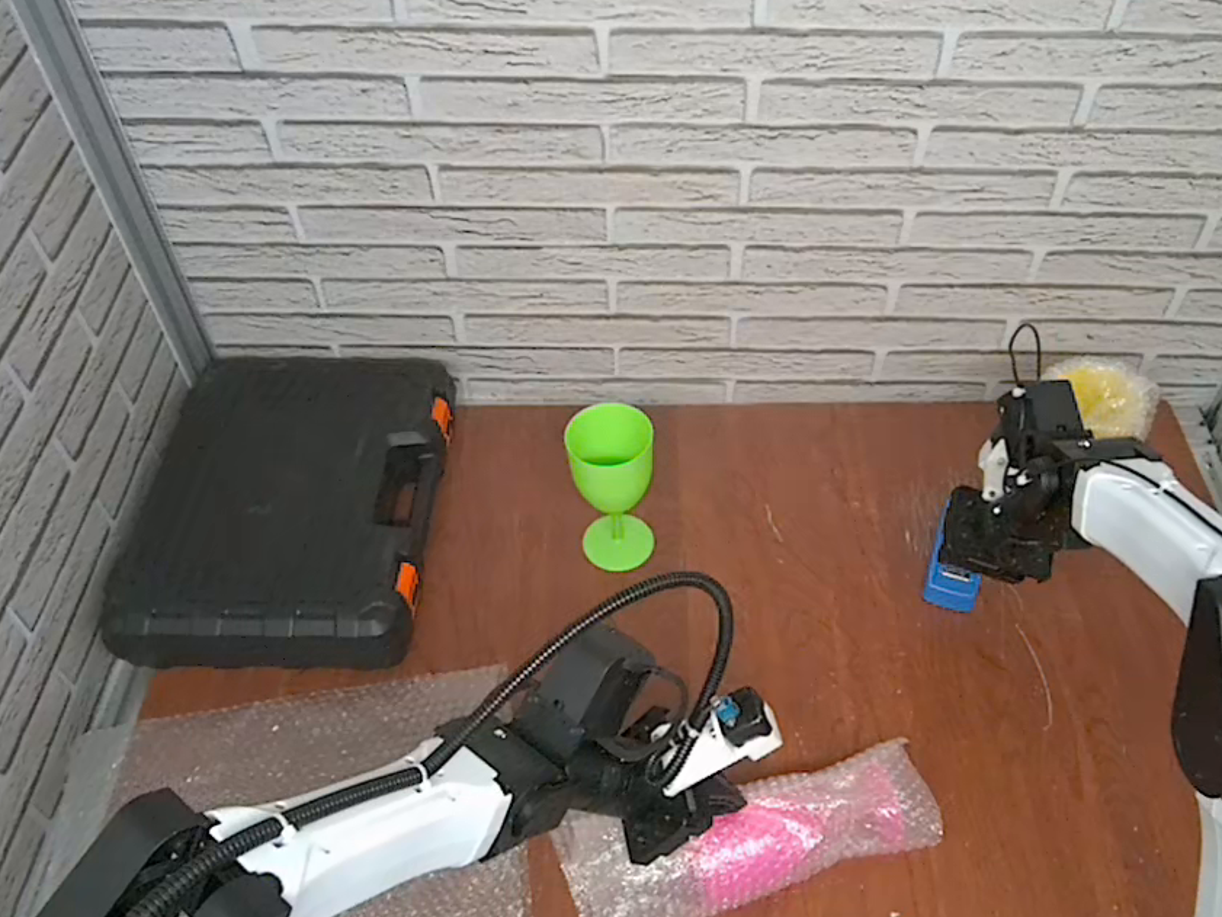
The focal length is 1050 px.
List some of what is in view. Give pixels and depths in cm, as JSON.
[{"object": "black plastic tool case", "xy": [282, 512], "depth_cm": 103.3}, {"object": "green plastic wine glass", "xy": [609, 443], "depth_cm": 100.9}]
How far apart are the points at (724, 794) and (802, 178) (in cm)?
60.6
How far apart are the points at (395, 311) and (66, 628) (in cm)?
46.0
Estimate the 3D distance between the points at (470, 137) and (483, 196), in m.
0.065
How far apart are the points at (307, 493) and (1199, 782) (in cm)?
82.4
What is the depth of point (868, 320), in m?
1.175
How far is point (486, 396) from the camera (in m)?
1.254
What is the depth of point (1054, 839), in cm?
91.6
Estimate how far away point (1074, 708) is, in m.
0.992
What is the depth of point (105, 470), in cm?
102.5
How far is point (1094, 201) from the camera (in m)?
1.058
